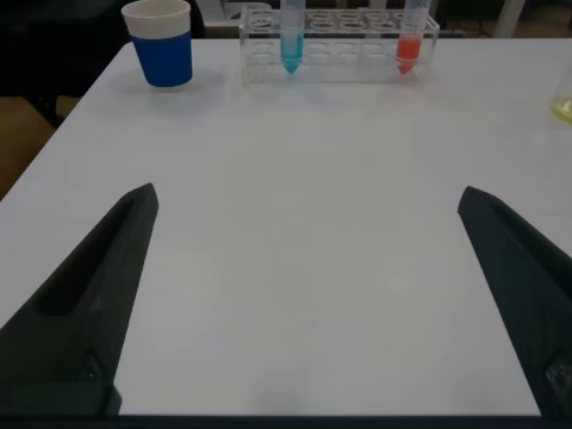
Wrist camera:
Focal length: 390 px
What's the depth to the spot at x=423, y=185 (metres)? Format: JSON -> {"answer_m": 0.35}
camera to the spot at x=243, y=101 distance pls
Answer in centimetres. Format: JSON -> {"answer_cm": 46}
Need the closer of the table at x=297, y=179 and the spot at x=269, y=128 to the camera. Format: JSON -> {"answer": "table at x=297, y=179"}
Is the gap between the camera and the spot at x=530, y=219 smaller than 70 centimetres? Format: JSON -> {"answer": true}
